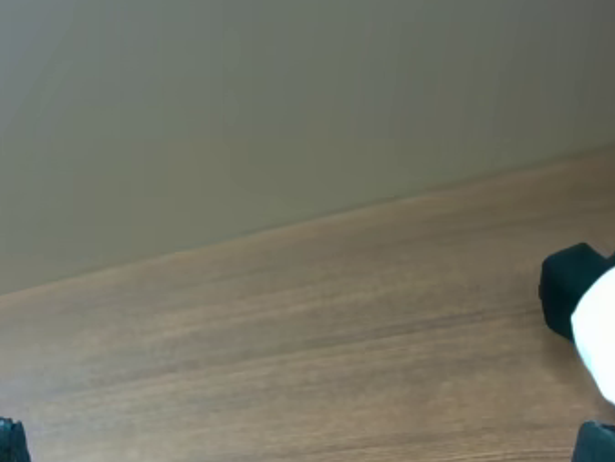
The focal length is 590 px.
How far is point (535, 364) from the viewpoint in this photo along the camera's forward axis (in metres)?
0.36

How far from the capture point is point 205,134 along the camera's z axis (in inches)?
24.02

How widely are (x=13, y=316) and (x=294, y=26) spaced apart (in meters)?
0.45

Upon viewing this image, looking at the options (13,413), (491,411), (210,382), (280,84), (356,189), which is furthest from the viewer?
(356,189)

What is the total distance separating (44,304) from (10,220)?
0.11m

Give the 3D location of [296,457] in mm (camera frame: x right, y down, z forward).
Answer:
(-7, 134, 349)

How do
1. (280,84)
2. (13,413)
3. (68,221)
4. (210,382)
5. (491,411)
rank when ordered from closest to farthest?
(491,411)
(210,382)
(13,413)
(280,84)
(68,221)

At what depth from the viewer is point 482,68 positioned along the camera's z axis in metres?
0.55

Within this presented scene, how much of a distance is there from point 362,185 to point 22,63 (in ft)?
1.20

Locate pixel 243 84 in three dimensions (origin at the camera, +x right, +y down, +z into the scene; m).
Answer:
(-0.063, -0.143, 0.579)

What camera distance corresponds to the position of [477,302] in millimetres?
428

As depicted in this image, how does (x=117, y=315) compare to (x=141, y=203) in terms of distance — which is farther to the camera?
(x=141, y=203)

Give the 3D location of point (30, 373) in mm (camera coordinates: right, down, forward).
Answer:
(-255, 131, 538)

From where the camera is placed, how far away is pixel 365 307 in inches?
18.37

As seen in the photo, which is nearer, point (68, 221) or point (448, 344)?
point (448, 344)

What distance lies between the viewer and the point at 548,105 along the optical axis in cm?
56.0

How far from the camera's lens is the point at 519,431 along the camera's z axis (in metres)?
0.32

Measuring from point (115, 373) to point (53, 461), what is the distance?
91 mm

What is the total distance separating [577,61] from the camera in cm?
53.8

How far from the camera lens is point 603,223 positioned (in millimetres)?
466

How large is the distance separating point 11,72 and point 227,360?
0.38 m

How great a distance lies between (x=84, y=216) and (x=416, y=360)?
44.3 cm

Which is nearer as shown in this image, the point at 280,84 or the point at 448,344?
the point at 448,344
